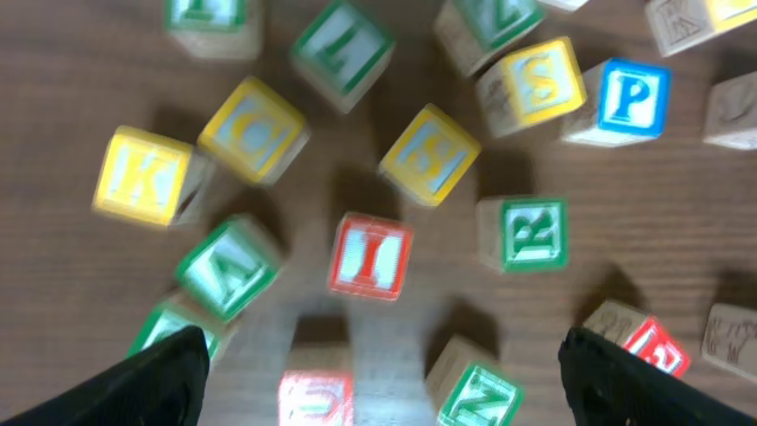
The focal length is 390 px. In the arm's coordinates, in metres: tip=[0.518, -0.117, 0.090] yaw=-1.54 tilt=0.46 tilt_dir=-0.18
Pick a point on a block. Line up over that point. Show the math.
Block: pixel (427, 161)
Spot straight below the gripper: (363, 295)
Error right in the picture ≈ 0.026 m
Error up in the picture ≈ 0.055 m
Picture right, in the arm's axes = (cos(yaw), sin(yaw)) = (cos(-1.54), sin(-1.54)) = (0.031, -1.000)
Picture up, in the arm's axes = (-sin(yaw), cos(yaw)) = (1.000, 0.031)
Move = error right × picture right + error up × picture up = 0.026 × (0.031, -1.000) + 0.055 × (1.000, 0.031) = (0.056, -0.024) m
New position = tip + move = (0.518, -0.117) + (0.056, -0.024) = (0.574, -0.141) m
Length of the move = √(0.056² + (-0.024)²) = 0.061 m
Already lined up (within 0.02 m)? 0.061 ≥ 0.02, so no
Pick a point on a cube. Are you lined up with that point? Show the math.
Cube: pixel (256, 134)
Spot straight below the gripper: (363, 295)
Error right in the picture ≈ -0.043 m
Error up in the picture ≈ 0.064 m
Picture right, in the arm's axes = (cos(yaw), sin(yaw)) = (cos(-1.54), sin(-1.54)) = (0.031, -1.000)
Picture up, in the arm's axes = (-sin(yaw), cos(yaw)) = (1.000, 0.031)
Move = error right × picture right + error up × picture up = -0.043 × (0.031, -1.000) + 0.064 × (1.000, 0.031) = (0.063, 0.045) m
New position = tip + move = (0.518, -0.117) + (0.063, 0.045) = (0.581, -0.072) m
Length of the move = √(0.063² + 0.045²) = 0.077 m
Lined up (within 0.02 m)? 0.077 ≥ 0.02, so no
